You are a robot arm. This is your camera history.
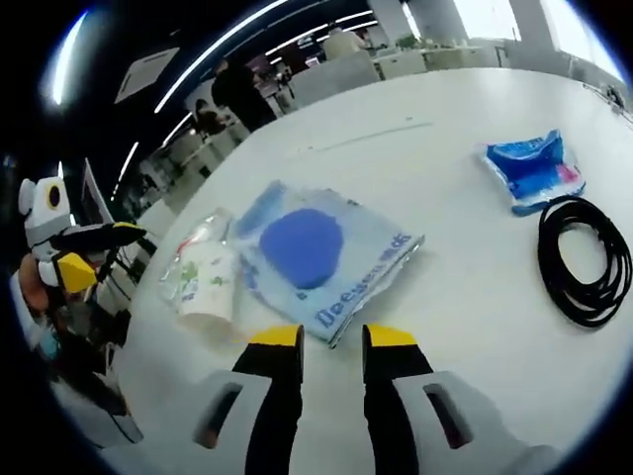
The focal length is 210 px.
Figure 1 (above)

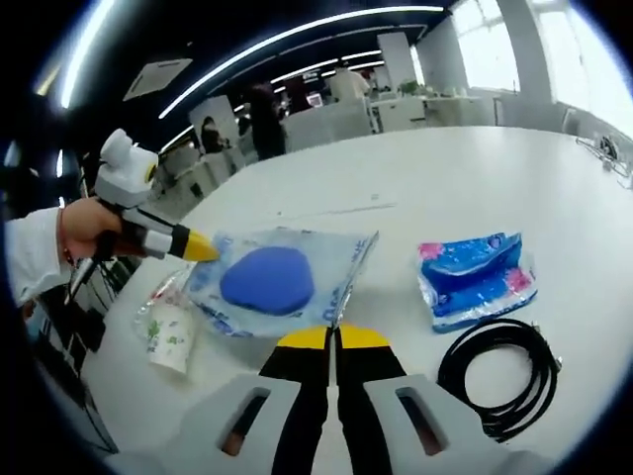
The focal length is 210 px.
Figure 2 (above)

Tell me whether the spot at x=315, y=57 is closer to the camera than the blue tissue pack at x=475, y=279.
no
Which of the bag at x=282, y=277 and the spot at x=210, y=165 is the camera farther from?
spot at x=210, y=165
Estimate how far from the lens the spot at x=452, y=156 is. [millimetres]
442
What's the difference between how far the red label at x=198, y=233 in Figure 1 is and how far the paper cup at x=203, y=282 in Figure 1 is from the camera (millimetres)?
72
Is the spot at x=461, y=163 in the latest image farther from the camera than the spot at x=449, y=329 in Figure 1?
yes
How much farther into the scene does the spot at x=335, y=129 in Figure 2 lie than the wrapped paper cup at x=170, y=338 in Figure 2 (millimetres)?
858
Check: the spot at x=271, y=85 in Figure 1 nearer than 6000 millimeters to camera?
yes
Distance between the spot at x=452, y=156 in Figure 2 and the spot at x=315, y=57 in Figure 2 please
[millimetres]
5223
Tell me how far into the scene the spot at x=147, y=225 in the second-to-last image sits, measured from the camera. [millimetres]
1373
